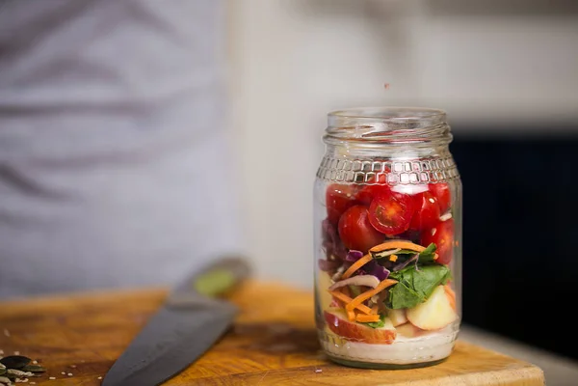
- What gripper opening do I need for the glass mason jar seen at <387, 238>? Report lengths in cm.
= 7.8
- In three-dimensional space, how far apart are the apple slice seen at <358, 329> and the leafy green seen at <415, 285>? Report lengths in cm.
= 4.0
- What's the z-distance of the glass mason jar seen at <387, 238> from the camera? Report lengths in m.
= 0.565
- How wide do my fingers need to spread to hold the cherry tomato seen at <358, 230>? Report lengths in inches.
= 0.9
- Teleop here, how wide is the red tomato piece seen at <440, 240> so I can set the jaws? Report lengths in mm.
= 22
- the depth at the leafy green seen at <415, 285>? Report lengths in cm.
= 56.3
